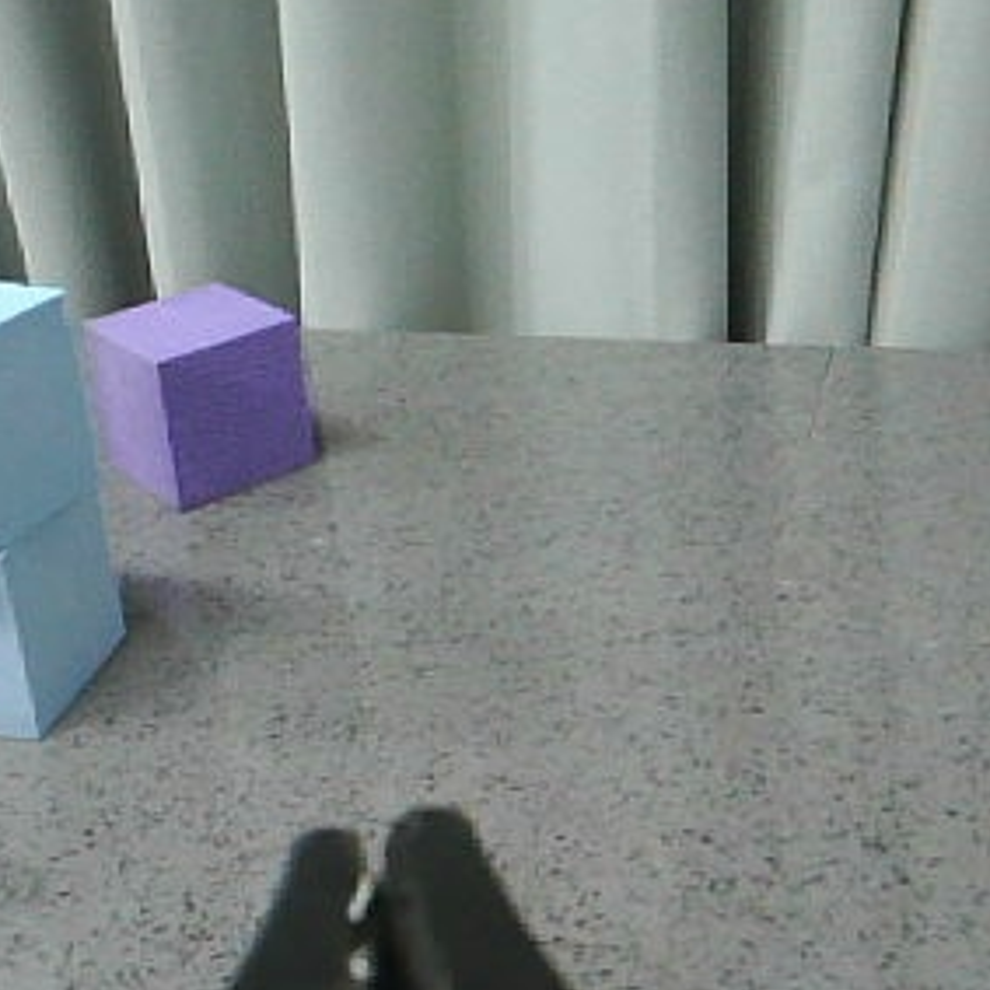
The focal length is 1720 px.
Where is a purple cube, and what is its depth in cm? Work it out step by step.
Position in the image: (194, 372)
Edges: (175, 298), (234, 493)
Span in the image = √((234 - 175)² + (493 - 298)²) = 204 px
Actual span ≈ 7.8 cm
Distance from the camera = focal length · actual span / span in the image = 1720 · 7.8 / 204 = 65.8 cm
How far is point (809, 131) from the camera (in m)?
0.69
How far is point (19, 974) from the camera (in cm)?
41.5
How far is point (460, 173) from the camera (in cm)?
77.8
